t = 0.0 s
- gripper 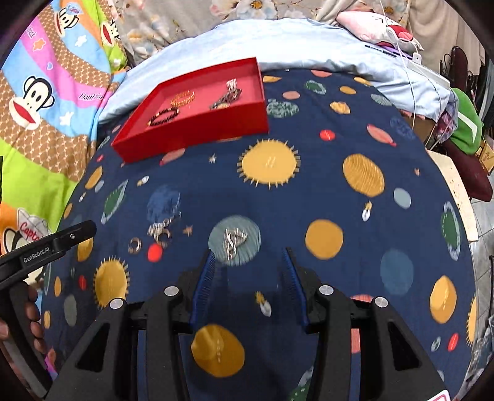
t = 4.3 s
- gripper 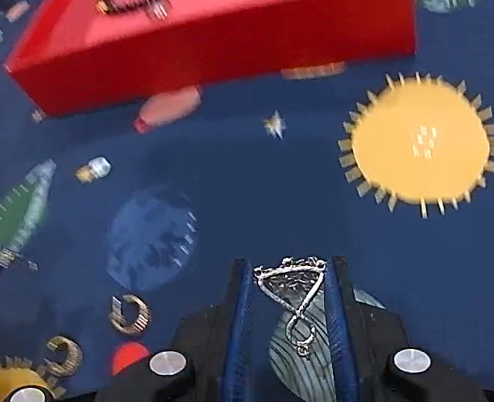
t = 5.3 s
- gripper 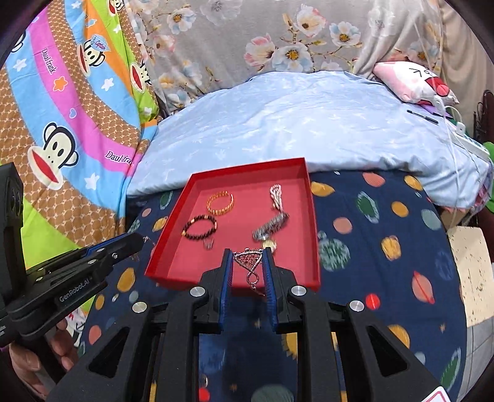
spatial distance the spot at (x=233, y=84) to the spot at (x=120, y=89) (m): 0.628
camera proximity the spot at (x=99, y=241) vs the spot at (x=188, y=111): spot at (x=99, y=241)
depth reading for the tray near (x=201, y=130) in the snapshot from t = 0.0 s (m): 0.229
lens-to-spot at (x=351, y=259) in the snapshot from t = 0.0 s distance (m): 0.141
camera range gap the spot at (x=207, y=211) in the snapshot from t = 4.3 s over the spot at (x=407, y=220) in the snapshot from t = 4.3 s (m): 0.036
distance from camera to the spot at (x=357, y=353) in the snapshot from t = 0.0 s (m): 0.099
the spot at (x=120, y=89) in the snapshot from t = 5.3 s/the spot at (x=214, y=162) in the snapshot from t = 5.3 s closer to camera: spot at (x=214, y=162) in the snapshot from t = 5.3 s
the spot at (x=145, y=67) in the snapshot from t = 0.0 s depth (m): 0.608
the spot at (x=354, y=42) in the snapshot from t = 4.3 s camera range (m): 0.212
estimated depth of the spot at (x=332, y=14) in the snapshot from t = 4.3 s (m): 0.199
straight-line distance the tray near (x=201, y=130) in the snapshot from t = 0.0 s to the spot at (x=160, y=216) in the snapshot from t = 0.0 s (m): 0.120
